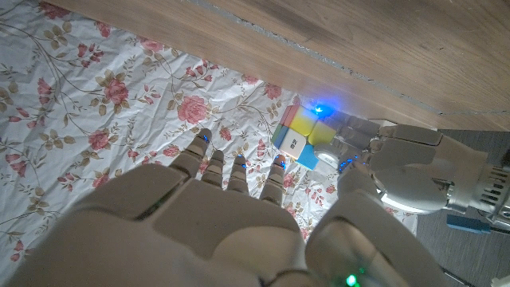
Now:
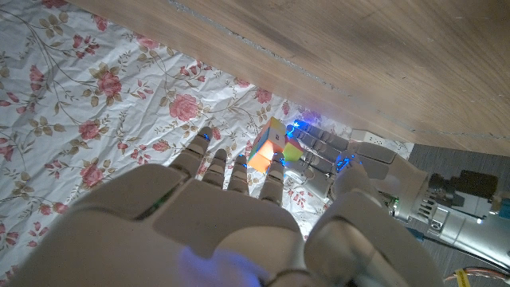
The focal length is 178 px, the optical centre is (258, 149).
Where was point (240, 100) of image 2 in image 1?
[249, 98]
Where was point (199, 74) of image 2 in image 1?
[206, 74]
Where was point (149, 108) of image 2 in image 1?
[157, 113]
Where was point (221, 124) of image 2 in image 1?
[231, 124]
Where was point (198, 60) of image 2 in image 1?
[203, 59]
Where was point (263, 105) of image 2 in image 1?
[273, 101]
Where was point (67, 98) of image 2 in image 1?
[75, 109]
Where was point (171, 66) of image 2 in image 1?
[177, 68]
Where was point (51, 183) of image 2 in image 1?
[65, 197]
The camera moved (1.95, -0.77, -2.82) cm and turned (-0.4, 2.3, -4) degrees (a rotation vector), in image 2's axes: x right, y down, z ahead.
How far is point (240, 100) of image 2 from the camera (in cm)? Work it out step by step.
Same point in image 1: (249, 98)
Lens distortion: small
With the camera's turn undone = (249, 98) rotated by (0.4, -2.3, 4) degrees = (245, 96)
Parallax in x = 245 - 240 = 5 px, too small to triangulate
Estimated depth ≈ 60.1 cm
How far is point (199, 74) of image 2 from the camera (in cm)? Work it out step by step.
Same point in image 1: (206, 74)
Lens distortion: small, but non-square pixels can throw off triangulation
Estimated depth ≈ 54.6 cm
